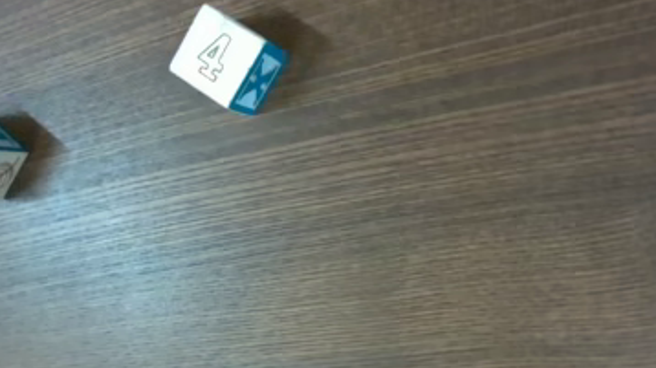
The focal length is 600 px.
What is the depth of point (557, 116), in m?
0.223
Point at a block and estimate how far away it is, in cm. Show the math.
Pixel: (228, 63)
Endpoints: (186, 36), (270, 88)
Size in pixels = sqrt((270 - 186)**2 + (88 - 36)**2) = 99 px
Real size ~ 3.9 cm
Depth = focal length * real size / size in pixels = 600 * 3.9 / 99 = 23.6 cm
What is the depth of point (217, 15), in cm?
22.8
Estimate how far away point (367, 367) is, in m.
0.253
